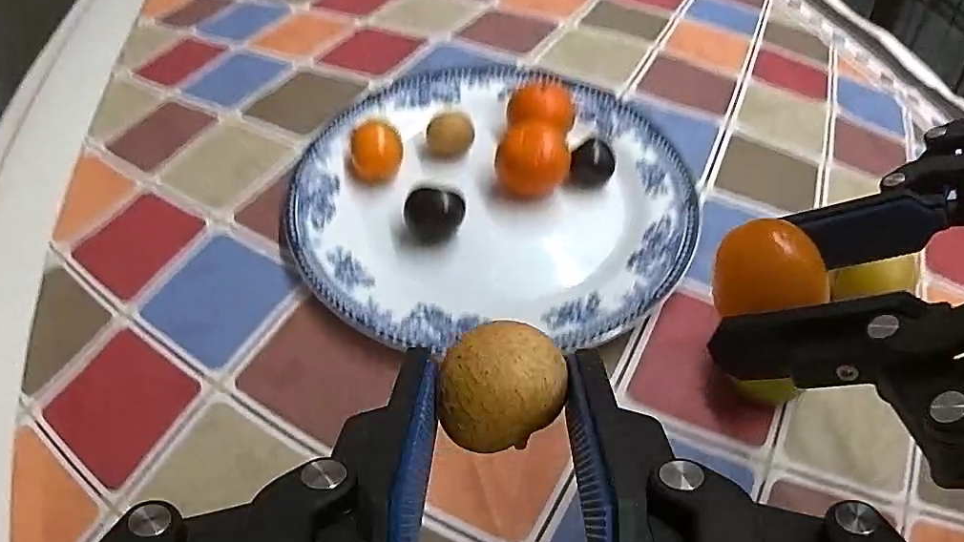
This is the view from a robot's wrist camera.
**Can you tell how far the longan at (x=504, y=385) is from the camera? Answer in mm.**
About 106 millimeters from the camera.

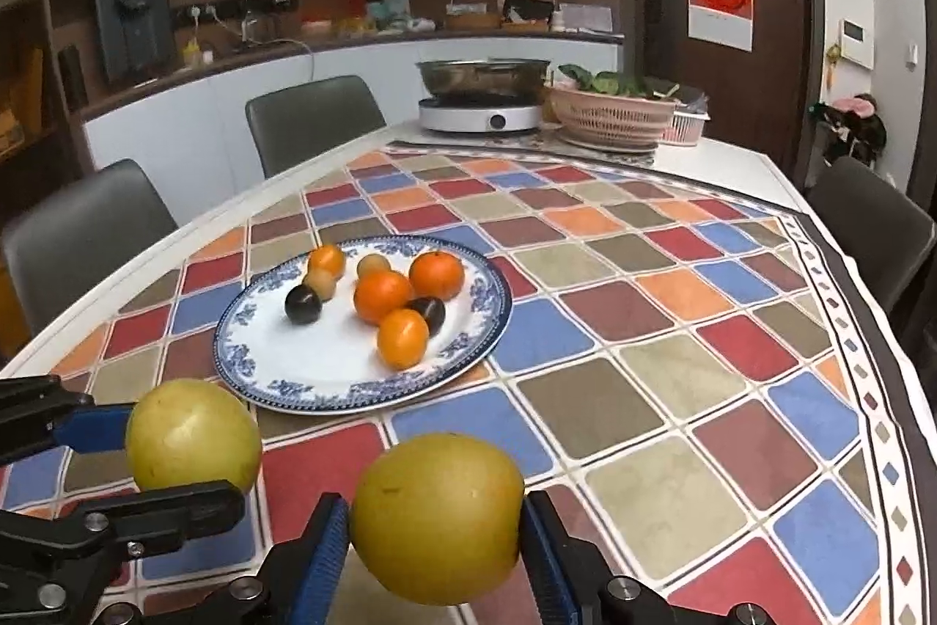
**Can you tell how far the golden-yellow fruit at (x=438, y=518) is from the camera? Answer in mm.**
About 101 millimeters from the camera.

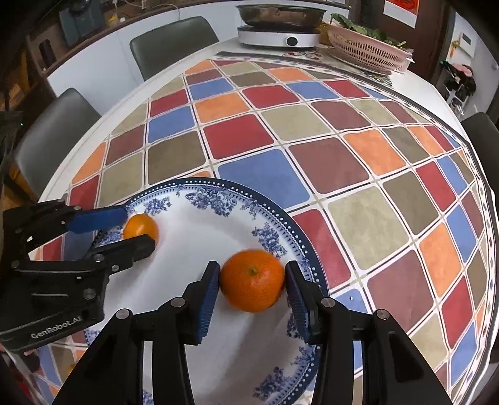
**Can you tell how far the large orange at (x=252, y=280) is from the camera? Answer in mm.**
About 103 millimeters from the camera.

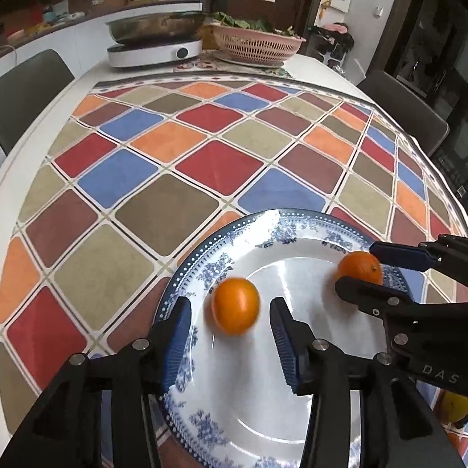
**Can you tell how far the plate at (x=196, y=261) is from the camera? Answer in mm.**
About 148 millimeters from the camera.

